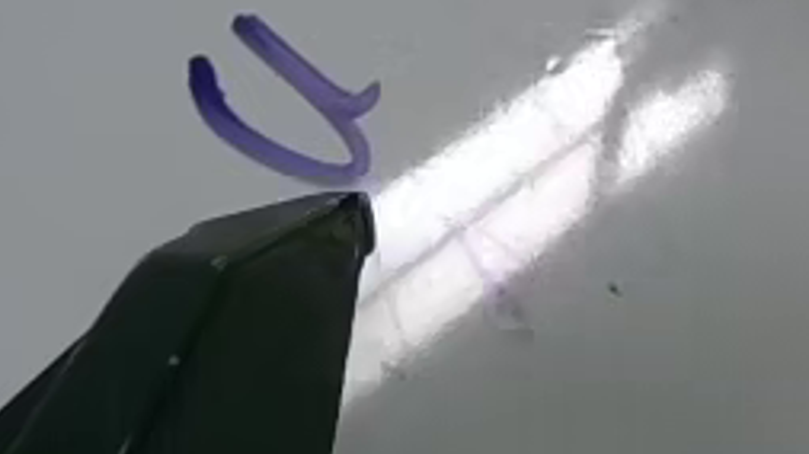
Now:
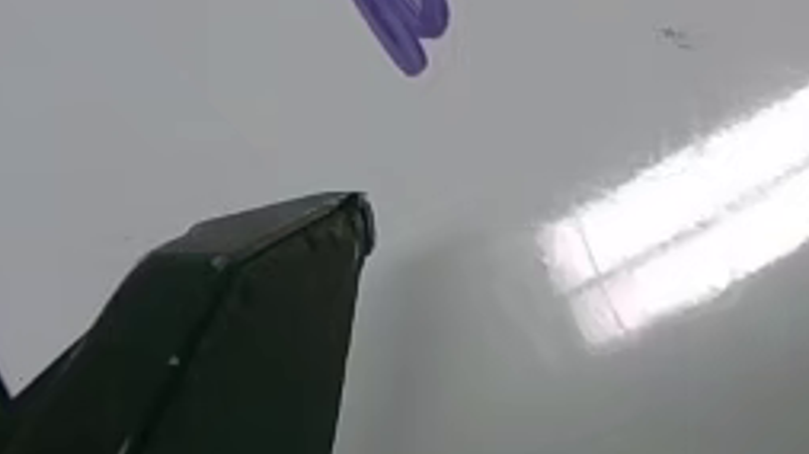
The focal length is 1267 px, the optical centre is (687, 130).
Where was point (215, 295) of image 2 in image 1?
on the gripper
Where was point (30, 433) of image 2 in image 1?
on the gripper
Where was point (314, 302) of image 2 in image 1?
on the gripper
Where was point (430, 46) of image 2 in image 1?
moved
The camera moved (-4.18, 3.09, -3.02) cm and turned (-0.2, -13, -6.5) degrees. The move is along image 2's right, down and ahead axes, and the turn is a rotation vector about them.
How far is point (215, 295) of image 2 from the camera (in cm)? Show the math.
In image 1: it moves with the camera, so can't triangulate
Depth ≈ 7.5 cm
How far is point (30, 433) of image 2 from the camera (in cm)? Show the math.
In image 1: it moves with the camera, so can't triangulate
Depth ≈ 6.5 cm
